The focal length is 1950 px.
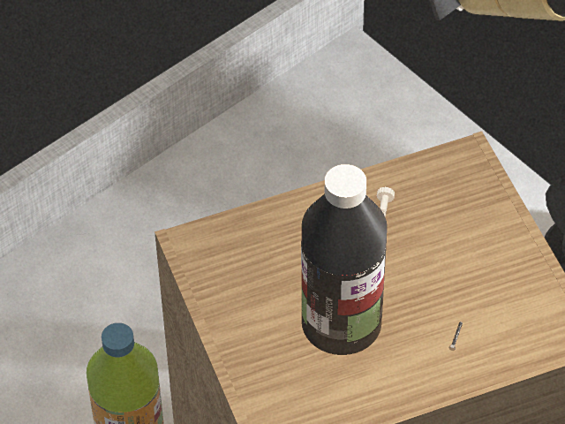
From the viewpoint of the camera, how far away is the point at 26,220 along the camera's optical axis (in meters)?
2.102

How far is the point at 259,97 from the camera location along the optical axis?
2.250 metres

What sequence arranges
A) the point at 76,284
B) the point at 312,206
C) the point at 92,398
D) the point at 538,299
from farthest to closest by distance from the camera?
1. the point at 76,284
2. the point at 92,398
3. the point at 538,299
4. the point at 312,206

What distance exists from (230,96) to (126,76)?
1.304m

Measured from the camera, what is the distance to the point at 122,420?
6.132 feet

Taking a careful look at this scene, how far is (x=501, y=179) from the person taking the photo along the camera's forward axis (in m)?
1.630

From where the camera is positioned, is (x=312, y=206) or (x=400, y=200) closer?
(x=312, y=206)

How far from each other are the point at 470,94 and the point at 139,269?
148.2cm

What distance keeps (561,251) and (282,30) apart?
412mm

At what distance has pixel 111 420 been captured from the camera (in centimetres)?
187.2

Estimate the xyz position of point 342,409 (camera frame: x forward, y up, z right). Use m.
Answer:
(1.495, -0.151, 0.046)

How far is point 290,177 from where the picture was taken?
2.177m

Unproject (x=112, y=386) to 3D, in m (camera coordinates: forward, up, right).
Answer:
(1.836, -0.164, -0.160)

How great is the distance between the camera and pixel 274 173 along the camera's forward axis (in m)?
2.181

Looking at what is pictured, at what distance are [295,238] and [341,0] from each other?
719 millimetres

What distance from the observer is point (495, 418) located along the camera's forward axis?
1541mm

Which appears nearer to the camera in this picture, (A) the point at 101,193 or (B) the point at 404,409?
(B) the point at 404,409

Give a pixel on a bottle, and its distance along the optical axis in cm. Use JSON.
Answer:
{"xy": [342, 265], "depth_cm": 143.1}
